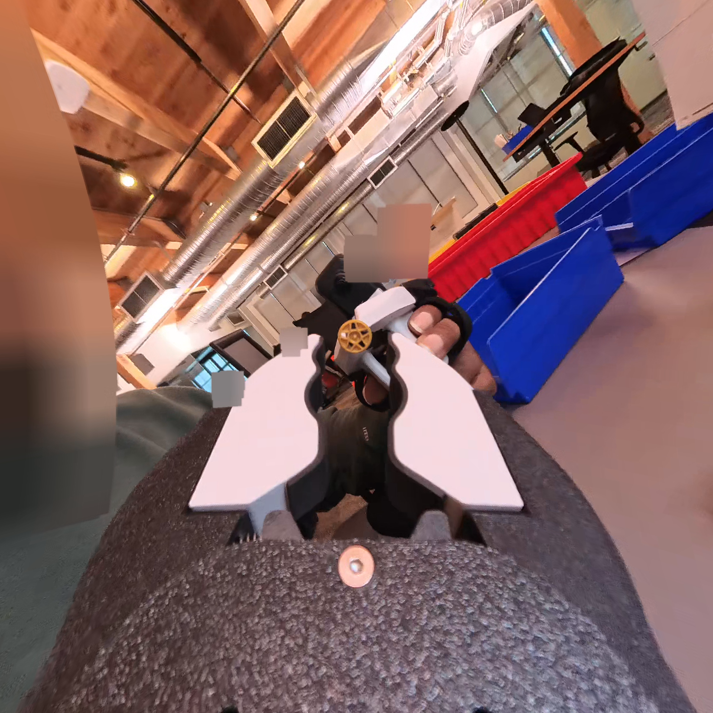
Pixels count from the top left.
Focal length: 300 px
Input: Depth-wise, how much farther is point (417, 9) than point (226, 480)? Round it.
Output: ~2.7 m
Input: How long would a straight line from point (417, 9) to point (226, 480) be? Round it.
Output: ~4.3 m
Input: I want to know how far point (388, 118) is from the camera. Round it.
Output: ~4.9 m
Input: Could you estimate how far point (358, 58) is from the camera? Round it.
Output: ~2.9 m
Input: Estimate how far from the lens point (606, 52) is. Round it.
Output: ~2.3 m
